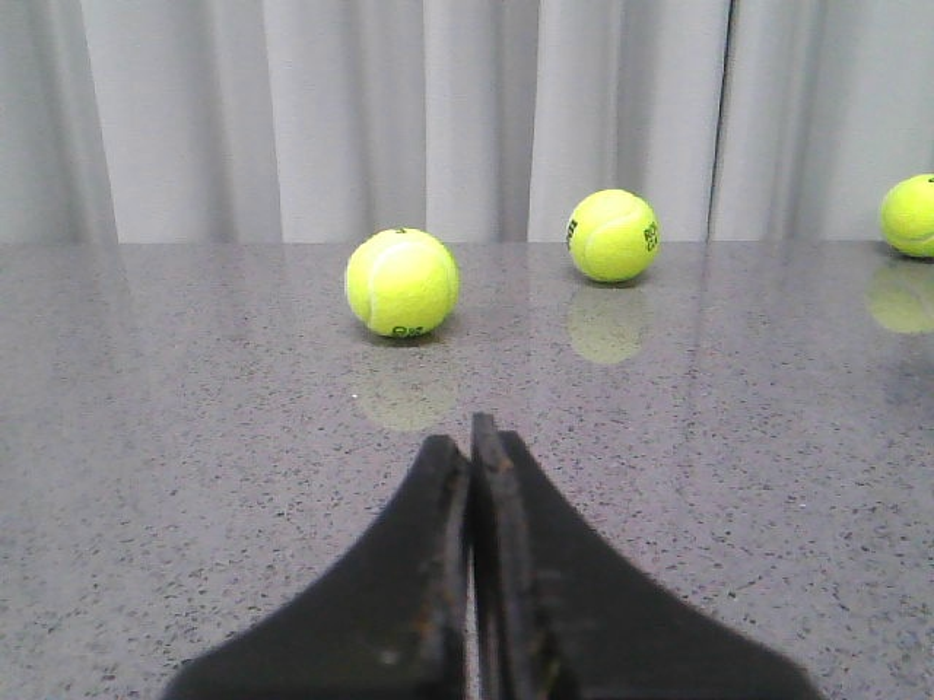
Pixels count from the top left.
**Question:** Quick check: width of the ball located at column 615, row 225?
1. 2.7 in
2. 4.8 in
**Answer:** 1.

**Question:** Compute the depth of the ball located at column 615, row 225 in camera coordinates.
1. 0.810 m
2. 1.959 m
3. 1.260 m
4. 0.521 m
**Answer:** 4.

